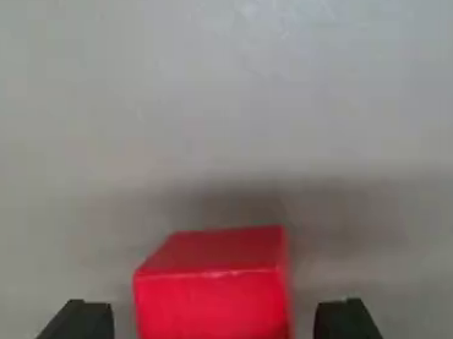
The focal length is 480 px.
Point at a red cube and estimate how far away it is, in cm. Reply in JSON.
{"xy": [212, 309], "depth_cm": 13.8}
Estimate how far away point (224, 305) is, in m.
0.138
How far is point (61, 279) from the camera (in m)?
0.205
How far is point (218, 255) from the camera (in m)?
0.155
